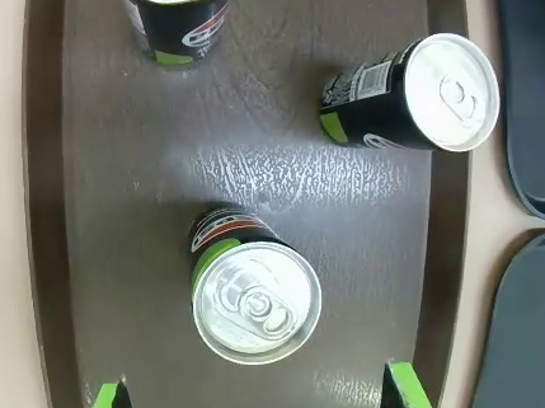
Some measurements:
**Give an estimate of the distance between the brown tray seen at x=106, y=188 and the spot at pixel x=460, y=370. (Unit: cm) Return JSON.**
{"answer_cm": 31.7}

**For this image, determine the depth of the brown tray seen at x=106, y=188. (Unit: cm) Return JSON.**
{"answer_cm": 27.3}

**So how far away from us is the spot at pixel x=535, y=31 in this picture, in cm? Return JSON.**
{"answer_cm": 32.8}

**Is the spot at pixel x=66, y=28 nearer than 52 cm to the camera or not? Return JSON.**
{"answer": true}

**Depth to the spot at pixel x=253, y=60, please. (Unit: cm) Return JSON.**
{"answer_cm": 28.2}

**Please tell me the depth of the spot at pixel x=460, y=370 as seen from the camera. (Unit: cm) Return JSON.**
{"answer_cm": 35.4}

